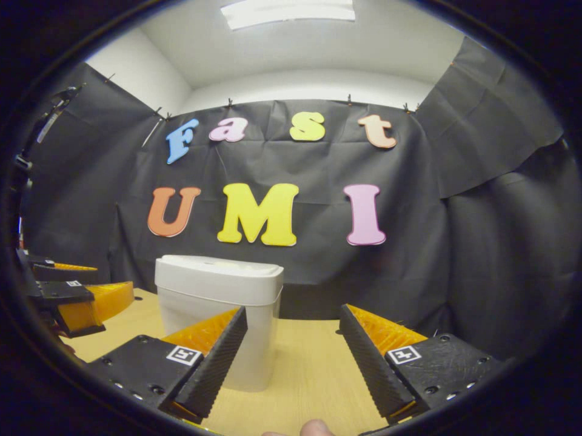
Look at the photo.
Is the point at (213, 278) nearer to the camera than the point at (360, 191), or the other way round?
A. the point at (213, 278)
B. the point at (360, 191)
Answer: A
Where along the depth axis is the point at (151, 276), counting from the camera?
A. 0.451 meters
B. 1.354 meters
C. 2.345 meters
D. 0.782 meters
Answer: D
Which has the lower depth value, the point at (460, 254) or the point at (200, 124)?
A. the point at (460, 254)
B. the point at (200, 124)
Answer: A
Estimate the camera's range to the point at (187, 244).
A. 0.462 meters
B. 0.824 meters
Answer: B
